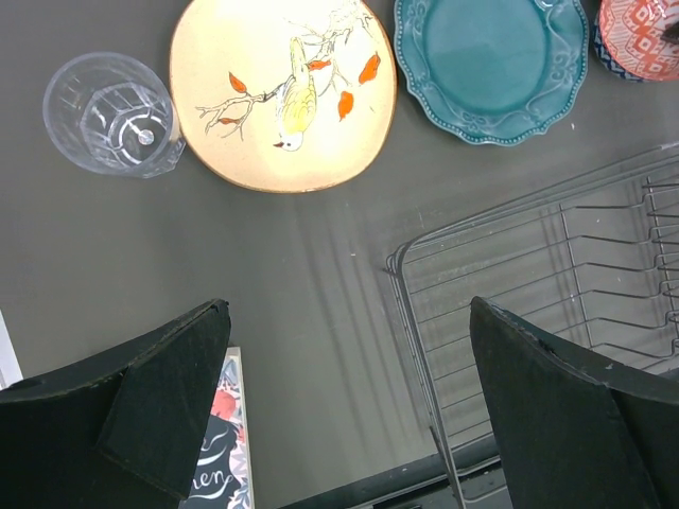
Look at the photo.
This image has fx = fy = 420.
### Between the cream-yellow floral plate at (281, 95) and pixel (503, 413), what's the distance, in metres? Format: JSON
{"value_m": 0.345}

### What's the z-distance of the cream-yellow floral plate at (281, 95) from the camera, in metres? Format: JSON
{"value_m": 0.383}

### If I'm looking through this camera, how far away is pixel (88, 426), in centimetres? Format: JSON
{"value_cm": 7.1}

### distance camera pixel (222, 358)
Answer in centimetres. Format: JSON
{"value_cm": 14.5}

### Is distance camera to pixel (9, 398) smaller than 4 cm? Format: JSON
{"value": false}

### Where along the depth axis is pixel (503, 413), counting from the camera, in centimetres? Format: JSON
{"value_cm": 11.6}

